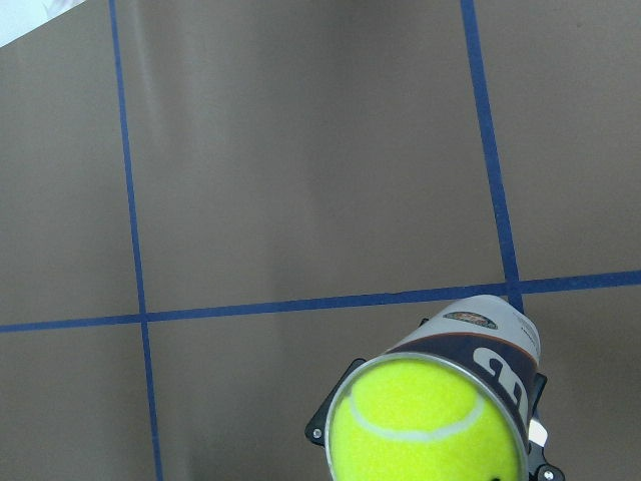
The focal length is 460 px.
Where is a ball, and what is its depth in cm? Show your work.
Pixel: (417, 410)
Edges: (328, 419), (505, 419)
Span in pixels = 505 - 328 = 177 px
Physical span ~ 6.0 cm
Distance = focal length * physical span / span in pixels = 460 * 6.0 / 177 = 15.6 cm
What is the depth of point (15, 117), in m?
0.647
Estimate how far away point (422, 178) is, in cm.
39.1
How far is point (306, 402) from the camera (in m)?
0.442
